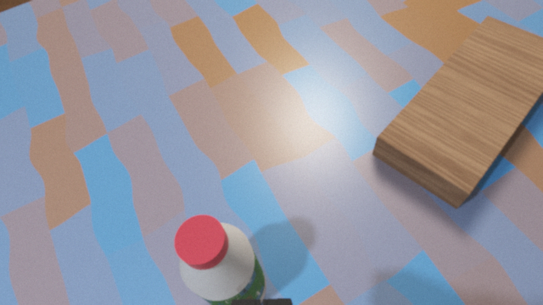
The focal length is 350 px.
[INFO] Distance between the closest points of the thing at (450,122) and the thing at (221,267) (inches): 7
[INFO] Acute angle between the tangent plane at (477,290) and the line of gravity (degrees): 90
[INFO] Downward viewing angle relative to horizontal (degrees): 58
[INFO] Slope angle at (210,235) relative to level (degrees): 0
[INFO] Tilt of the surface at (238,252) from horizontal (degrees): 66
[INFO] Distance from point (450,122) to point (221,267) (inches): 11
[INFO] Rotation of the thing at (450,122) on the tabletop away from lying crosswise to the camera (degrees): 47
